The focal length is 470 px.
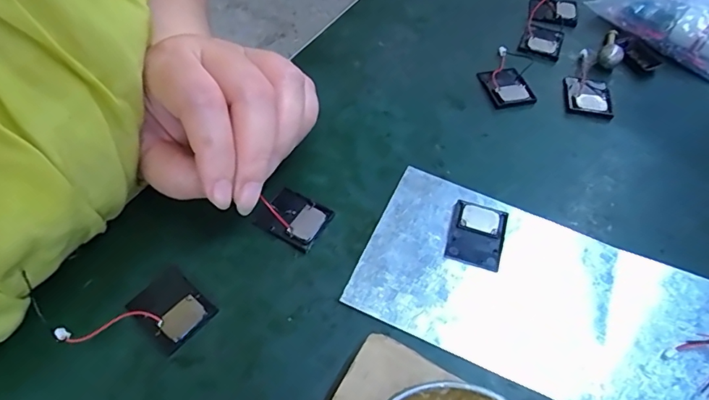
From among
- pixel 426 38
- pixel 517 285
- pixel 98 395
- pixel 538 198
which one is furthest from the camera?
pixel 426 38

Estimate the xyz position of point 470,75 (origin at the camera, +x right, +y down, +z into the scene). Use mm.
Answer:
(71, -75, 287)

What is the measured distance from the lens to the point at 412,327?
7.67 inches

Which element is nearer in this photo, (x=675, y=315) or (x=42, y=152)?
(x=42, y=152)

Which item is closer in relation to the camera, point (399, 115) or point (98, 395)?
point (98, 395)

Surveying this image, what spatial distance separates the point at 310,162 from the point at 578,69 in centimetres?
17.7

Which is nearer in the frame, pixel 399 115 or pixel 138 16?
pixel 138 16

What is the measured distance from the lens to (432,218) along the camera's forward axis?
22.4 cm

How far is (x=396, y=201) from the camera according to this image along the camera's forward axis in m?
0.228

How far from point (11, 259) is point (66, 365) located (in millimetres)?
52

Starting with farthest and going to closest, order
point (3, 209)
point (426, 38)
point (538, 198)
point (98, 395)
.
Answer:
1. point (426, 38)
2. point (538, 198)
3. point (98, 395)
4. point (3, 209)

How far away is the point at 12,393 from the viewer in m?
0.179

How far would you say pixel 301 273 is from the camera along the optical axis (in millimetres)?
209

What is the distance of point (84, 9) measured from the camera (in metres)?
0.162

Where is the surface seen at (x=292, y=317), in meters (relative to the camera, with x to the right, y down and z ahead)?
(-0.026, 0.049, 0.198)

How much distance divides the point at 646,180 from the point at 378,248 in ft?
0.484

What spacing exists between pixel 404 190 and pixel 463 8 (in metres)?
0.165

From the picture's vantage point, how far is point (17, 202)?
0.509 ft

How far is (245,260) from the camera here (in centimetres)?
21.3

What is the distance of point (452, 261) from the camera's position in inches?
8.29

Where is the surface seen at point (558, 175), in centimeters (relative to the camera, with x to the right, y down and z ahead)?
(10.4, -1.3, 24.1)

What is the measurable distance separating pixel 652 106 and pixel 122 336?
1.000 ft

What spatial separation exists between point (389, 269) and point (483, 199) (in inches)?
2.34
